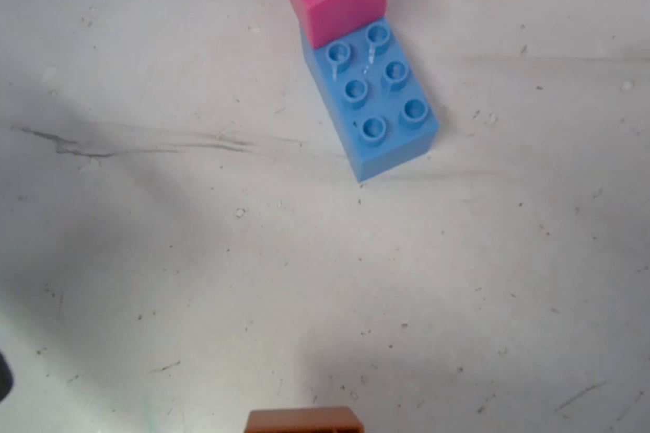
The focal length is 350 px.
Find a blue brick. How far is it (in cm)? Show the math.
Pixel: (385, 120)
Endpoints: (347, 35), (402, 162)
Apparent span = sqrt((402 - 347)^2 + (162 - 35)^2) = 138 px
True span: about 5.1 cm
Distance from the camera = focal length * true span / apparent span = 350 * 5.1 / 138 = 12.9 cm
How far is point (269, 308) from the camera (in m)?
0.143
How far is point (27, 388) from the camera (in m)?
0.149
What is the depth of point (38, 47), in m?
0.179
